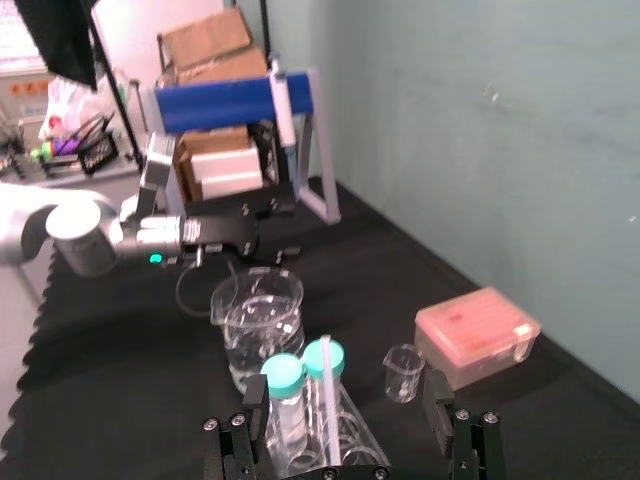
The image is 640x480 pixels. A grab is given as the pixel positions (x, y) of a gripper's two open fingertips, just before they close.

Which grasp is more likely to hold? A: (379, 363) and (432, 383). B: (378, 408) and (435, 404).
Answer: A

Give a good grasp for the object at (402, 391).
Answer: [[374, 372], [430, 382]]

